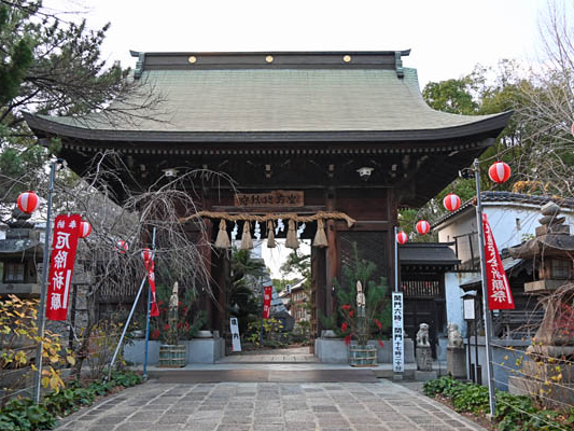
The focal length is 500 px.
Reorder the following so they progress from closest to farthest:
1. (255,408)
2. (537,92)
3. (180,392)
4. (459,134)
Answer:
(255,408)
(180,392)
(459,134)
(537,92)

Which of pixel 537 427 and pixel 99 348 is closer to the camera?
pixel 537 427

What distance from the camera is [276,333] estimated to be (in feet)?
65.4

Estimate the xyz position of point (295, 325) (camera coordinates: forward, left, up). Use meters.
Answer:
(24.47, -0.42, -5.43)

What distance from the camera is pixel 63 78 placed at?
6.57 meters

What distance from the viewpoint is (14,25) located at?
677 centimetres

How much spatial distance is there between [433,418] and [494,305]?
1.51 m

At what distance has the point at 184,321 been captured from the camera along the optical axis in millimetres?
10527

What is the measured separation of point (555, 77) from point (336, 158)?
7.77 m

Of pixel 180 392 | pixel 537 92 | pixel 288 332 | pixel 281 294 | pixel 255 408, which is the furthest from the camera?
pixel 281 294

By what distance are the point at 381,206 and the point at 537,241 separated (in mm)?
5603

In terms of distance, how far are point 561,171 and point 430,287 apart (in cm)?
625

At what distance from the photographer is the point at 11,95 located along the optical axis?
488 cm

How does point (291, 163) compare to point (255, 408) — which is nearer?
point (255, 408)

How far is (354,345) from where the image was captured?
10250mm

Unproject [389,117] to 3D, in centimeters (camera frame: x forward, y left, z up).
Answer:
(1211, -249, 237)

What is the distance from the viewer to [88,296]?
7.51 meters

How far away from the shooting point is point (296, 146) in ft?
34.6

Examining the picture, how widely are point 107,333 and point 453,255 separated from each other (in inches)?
368

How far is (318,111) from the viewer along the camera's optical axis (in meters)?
12.7

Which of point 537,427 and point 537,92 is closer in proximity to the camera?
point 537,427

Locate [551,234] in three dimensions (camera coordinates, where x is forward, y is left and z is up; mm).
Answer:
(6206, -3297, -234)

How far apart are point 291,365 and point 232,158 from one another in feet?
15.4
